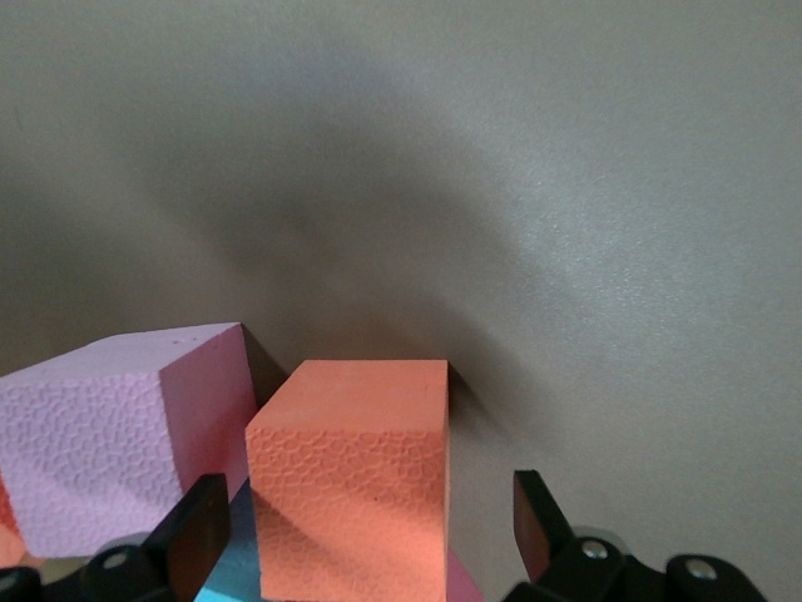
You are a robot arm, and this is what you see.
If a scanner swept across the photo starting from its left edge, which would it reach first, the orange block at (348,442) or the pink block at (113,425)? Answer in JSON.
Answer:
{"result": "the pink block"}
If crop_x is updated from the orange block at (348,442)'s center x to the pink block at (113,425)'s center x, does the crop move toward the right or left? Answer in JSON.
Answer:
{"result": "left"}
